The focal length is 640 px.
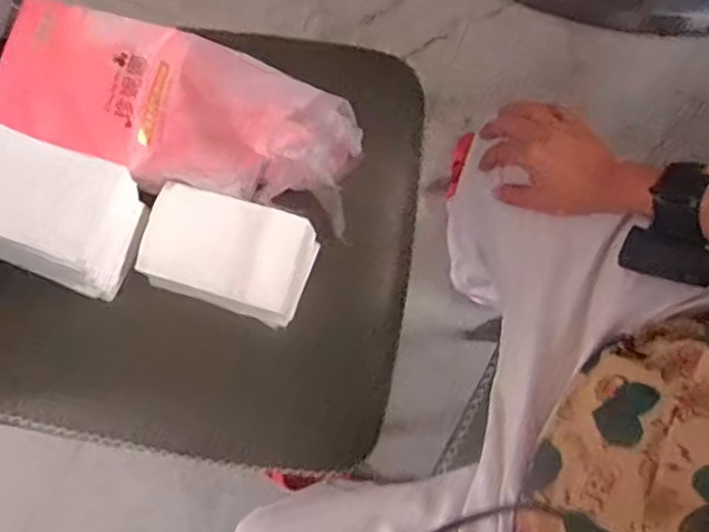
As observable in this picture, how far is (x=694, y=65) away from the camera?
1.200 meters

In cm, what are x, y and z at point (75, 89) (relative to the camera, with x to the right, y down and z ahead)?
(-26.9, -16.9, 61.4)

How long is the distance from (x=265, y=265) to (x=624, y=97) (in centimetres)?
98.6

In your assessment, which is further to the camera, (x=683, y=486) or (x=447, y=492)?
(x=447, y=492)

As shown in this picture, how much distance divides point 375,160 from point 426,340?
1.522 feet

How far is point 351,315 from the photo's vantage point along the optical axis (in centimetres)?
71.8

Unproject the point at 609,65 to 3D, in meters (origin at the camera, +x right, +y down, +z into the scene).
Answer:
(0.496, -0.391, 1.243)

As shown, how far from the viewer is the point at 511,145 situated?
62.6 cm

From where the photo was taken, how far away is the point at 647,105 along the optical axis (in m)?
1.270

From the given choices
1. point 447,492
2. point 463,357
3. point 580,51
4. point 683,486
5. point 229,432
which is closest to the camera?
point 683,486

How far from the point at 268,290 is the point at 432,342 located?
540mm

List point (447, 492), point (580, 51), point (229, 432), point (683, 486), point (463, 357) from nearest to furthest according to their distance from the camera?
point (683, 486), point (447, 492), point (229, 432), point (463, 357), point (580, 51)

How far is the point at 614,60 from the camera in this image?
1234mm

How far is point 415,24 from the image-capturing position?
132.3 centimetres

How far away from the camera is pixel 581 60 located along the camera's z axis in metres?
1.249

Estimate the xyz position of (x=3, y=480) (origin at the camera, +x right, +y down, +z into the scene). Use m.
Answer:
(-0.625, 0.382, 1.137)

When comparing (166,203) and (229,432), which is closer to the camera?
(166,203)

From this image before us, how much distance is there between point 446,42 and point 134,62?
82.5cm

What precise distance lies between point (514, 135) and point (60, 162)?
0.417 metres

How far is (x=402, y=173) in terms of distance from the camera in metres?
0.684

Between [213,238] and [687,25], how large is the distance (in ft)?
3.369

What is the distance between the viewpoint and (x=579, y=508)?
408mm

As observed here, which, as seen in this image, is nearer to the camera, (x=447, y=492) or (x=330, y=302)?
(x=447, y=492)
